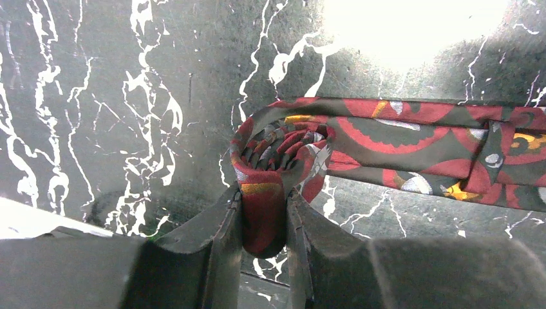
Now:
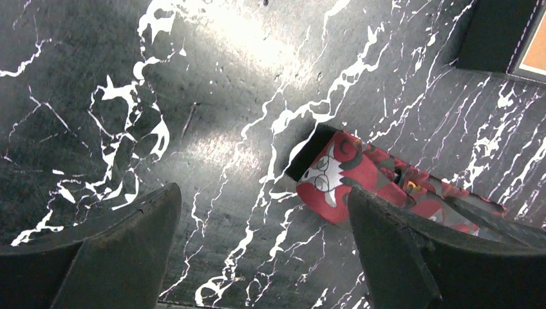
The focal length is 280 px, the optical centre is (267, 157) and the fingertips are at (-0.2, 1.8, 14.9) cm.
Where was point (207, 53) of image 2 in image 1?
[183, 25]
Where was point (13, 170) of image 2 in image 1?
[103, 153]
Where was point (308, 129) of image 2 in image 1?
[315, 68]
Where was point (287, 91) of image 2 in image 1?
[272, 33]
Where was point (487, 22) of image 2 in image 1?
out of view
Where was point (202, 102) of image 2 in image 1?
[195, 71]
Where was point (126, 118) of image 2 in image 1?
[147, 101]
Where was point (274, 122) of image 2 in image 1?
[270, 71]
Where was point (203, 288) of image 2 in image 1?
[258, 260]
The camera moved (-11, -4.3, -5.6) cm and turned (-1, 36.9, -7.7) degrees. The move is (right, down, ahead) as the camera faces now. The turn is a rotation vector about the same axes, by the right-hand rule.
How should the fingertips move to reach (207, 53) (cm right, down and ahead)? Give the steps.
In image 1: (183, 25)
Lens distortion: small
Without the rotation = (183, 25) rotated by (1, -36.9, 7.7) degrees = (-76, -92)
Shift in x = -76 - 207 = -283 px
Pixels from centre = -76 - 267 = -343 px
Depth = (focal length · move right - pixels from centre · move ahead) / shift = (280 · (-11) - (-343) · (-5.6)) / (-283) = (-3080 - 1920.8) / (-283) = -5000.8 / (-283) = 17.7 cm
Right of the camera = (x - centre x) · depth / focal length = (207 - 267) · 17.7 / 280 = -3.8 cm
Down from the camera = (y - centre y) · depth / focal length = (53 - 157) · 17.7 / 280 = -6.6 cm
From the fingertips = (right, down, depth) - fingertips = (-3.8, -6.6, 17.7) - (-0.2, 1.8, 14.9) = (-3.6, -8.4, 2.8) cm
Would the fingertips close on that exact spot? no
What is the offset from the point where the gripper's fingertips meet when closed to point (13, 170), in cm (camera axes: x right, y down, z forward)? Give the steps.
In image 1: (103, 153)
Lens distortion: small
Without the rotation = (103, 153) rotated by (1, -36.9, 7.7) degrees = (-393, 68)
Shift in x = -393 - 13 = -406 px
Pixels from centre = -393 - 267 = -660 px
Depth = (focal length · move right - pixels from centre · move ahead) / shift = (280 · (-11) - (-660) · (-5.6)) / (-406) = (-3080 - 3696) / (-406) = -6776 / (-406) = 16.7 cm
Right of the camera ≈ -15.5 cm
Down from the camera ≈ 0.8 cm
From the fingertips = (right, down, depth) - fingertips = (-15.5, 0.8, 16.7) - (-0.2, 1.8, 14.9) = (-15.3, -1.0, 1.8) cm
Would the fingertips close on that exact spot? no
